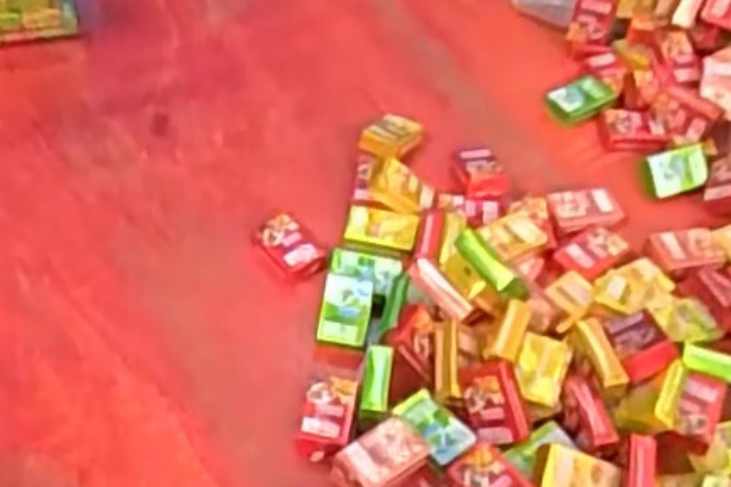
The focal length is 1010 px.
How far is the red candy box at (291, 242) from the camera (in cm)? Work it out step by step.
Edge pixels: (263, 221), (317, 272)
True span ≈ 2.7 cm
Apparent span = √((317 - 263)² + (272 - 221)²) = 74 px
Distance = focal length × true span / apparent span = 1010 × 2.7 / 74 = 36.9 cm
